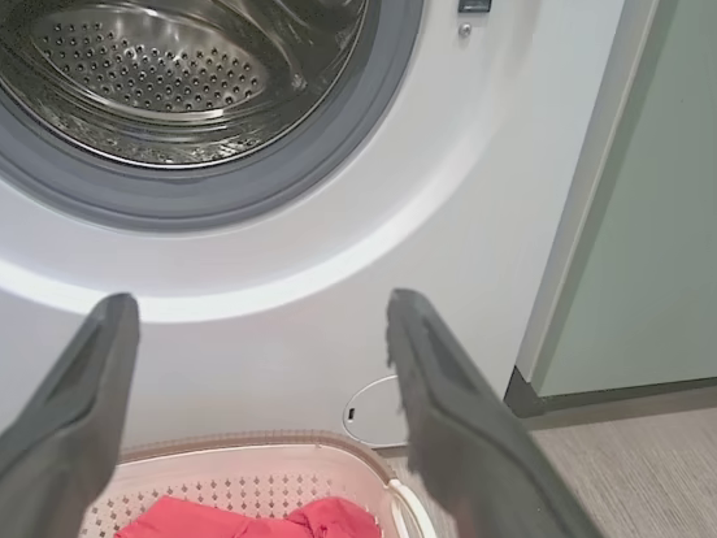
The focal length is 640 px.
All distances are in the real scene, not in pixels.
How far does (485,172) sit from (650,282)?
227 mm

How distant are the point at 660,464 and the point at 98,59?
79.7 cm

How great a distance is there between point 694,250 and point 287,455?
0.40 meters

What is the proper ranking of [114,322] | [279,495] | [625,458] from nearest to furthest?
[114,322], [279,495], [625,458]

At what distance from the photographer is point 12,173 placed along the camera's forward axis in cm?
42.6

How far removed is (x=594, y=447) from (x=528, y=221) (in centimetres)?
35.5

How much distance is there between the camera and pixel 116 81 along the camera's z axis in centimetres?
76.2

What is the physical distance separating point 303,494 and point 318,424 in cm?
8.4

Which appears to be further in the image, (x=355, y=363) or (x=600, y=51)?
(x=355, y=363)

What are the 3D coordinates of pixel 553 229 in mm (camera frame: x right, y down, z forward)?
(156, -32, 539)

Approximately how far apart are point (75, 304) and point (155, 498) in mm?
183

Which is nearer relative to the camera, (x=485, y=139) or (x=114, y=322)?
(x=114, y=322)

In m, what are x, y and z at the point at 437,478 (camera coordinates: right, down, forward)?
(0.010, 0.027, 0.085)

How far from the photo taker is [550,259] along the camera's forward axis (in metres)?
0.60

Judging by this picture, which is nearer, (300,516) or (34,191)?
(34,191)

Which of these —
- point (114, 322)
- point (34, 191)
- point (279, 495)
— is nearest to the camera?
point (114, 322)

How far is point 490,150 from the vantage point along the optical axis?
0.47 m

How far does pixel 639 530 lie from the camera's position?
2.227ft

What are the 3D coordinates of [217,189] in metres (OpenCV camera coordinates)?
(-0.108, -0.061, 0.486)

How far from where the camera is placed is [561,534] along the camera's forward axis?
6.6 centimetres

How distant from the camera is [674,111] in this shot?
0.50 metres

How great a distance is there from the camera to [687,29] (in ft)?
1.49

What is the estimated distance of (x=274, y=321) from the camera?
545 millimetres
